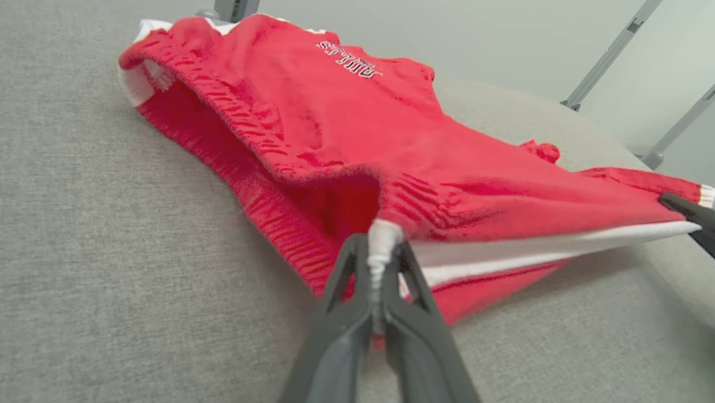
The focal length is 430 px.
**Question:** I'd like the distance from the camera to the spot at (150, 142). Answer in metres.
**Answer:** Approx. 0.200 m

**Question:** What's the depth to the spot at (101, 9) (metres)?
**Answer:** Approx. 0.284 m

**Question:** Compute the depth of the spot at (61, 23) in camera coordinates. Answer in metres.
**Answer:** Approx. 0.251 m

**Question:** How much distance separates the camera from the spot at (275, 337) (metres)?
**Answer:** Approx. 0.155 m

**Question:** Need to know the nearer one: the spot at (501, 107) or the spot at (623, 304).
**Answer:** The spot at (623, 304)

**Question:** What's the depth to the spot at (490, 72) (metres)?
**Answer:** Approx. 0.995 m

